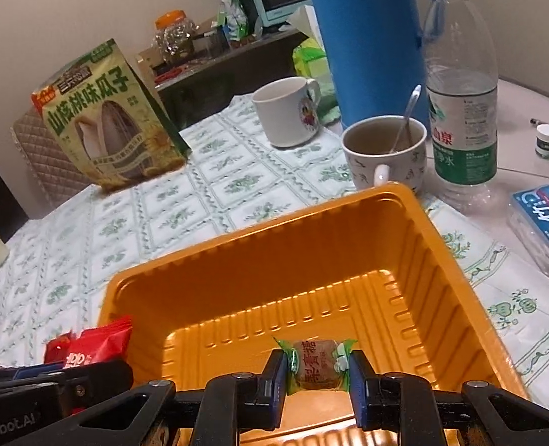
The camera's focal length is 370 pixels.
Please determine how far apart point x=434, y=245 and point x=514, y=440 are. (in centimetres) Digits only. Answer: 19.0
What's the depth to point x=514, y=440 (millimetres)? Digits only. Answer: 51
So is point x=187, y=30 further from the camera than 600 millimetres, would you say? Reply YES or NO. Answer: YES
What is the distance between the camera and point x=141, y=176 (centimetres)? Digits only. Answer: 62.7
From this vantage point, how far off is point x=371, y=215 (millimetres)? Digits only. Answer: 293
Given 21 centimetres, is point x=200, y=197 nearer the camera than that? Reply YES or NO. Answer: NO
